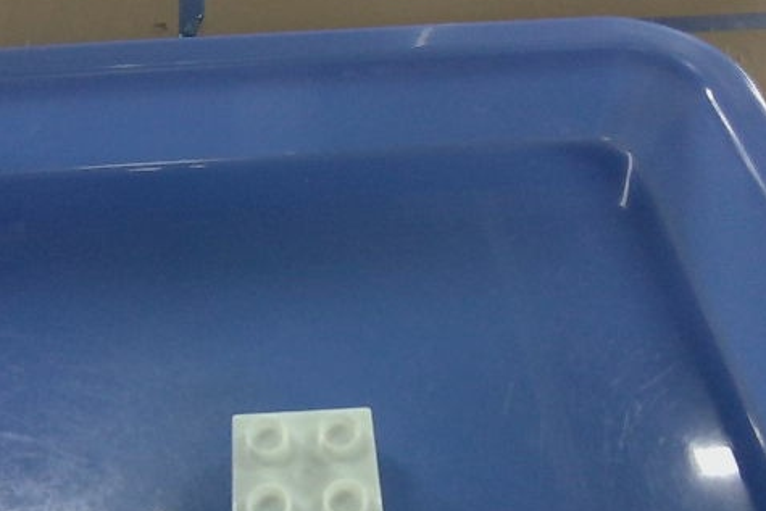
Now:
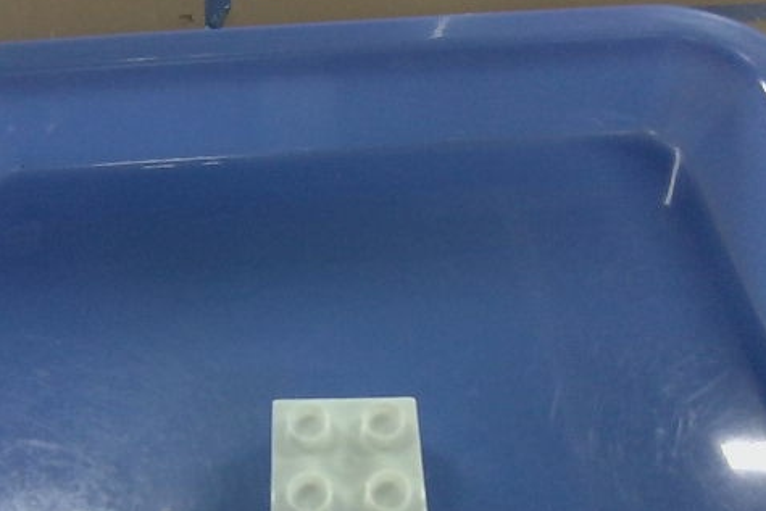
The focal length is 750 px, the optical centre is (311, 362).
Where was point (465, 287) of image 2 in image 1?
[425, 287]
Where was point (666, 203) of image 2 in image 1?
[621, 205]
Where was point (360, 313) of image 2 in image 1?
[325, 311]
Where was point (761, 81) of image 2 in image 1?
[708, 91]
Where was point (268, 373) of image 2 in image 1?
[236, 368]
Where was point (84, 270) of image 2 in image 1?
[59, 270]
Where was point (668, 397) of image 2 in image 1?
[616, 390]
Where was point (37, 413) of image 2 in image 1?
[12, 407]
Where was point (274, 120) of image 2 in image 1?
[244, 126]
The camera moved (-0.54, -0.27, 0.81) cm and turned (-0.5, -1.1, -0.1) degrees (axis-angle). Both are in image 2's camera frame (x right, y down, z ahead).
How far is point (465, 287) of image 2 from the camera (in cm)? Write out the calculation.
Same point in image 1: (425, 287)
Lens distortion: small
Without the rotation = (425, 287) rotated by (0.5, 1.1, 0.1) degrees = (440, 280)
Disparity in x = 440 - 465 = -25 px
Pixels from centre = 440 - 311 = 129 px
Depth = (focal length * move right - pixels from centre * move ahead) / disparity = (750 * (-0.54) - 129 * 0.81) / (-25) = (-405 - 104.49) / (-25) = -509.49 / (-25) = 20.4 cm
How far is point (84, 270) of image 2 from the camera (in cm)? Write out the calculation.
Same point in image 1: (59, 270)
Lens distortion: small
Without the rotation = (59, 270) rotated by (0.5, 1.1, 0.1) degrees = (75, 264)
Disparity in x = 75 - 84 = -9 px, too small to triangulate
Depth by eye ~ 21.2 cm
